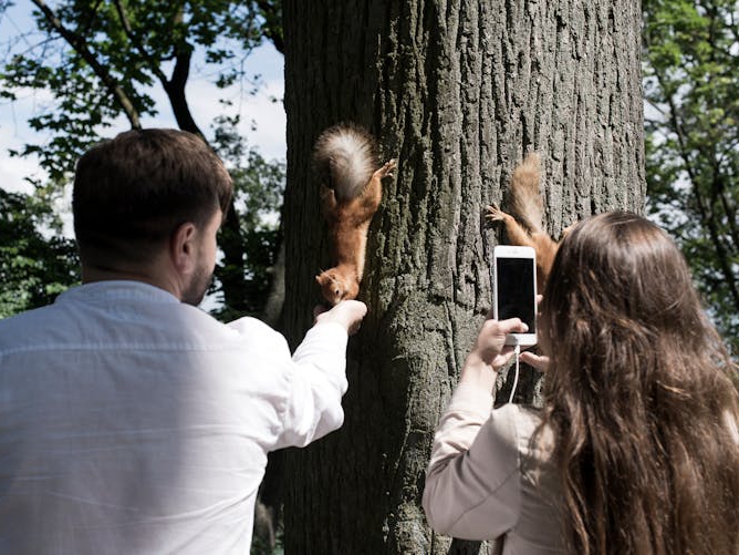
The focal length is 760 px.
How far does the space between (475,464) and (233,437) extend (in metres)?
0.48

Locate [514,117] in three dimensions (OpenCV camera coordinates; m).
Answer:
(0.44, -0.48, 2.28)

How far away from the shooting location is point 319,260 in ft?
7.94

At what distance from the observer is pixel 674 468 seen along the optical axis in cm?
144

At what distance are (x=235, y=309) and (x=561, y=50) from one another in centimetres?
768

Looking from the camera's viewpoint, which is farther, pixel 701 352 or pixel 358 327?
pixel 358 327

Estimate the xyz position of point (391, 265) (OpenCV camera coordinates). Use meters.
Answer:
(0.06, -0.04, 2.26)

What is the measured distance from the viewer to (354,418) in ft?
7.61

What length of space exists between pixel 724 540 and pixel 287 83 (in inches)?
75.8

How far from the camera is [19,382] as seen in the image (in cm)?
131

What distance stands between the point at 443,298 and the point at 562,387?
0.77 metres

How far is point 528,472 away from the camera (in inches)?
57.5

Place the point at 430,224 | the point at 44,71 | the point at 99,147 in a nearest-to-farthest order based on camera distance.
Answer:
the point at 99,147 < the point at 430,224 < the point at 44,71

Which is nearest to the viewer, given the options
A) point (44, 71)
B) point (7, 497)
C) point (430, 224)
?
point (7, 497)

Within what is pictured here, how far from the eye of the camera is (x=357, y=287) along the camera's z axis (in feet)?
7.54

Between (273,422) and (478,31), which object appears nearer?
(273,422)

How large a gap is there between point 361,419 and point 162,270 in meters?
1.00

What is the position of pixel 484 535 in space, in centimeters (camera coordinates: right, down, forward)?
(23, 52, 155)

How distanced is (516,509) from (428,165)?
1100 millimetres

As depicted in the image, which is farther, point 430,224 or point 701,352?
point 430,224

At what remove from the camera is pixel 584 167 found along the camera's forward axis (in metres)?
2.37

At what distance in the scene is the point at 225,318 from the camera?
9301 millimetres

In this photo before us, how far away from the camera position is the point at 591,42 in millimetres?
2407
